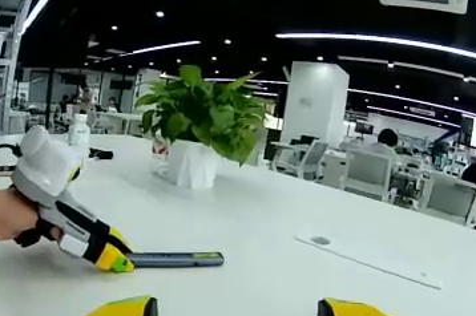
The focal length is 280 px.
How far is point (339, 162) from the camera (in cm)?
294.6
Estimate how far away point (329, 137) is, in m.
4.57
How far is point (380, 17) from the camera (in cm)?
288.2
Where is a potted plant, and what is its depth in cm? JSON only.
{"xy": [209, 120], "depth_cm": 65.5}
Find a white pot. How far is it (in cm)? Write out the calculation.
Location: (194, 162)
Opposite edges: (167, 161), (216, 168)
Span in pixels = sqrt((216 - 167)**2 + (168 - 161)**2) = 49 px
Real span ~ 13.6 cm
Depth = focal length * real span / span in pixels = 280 * 13.6 / 49 = 77.7 cm
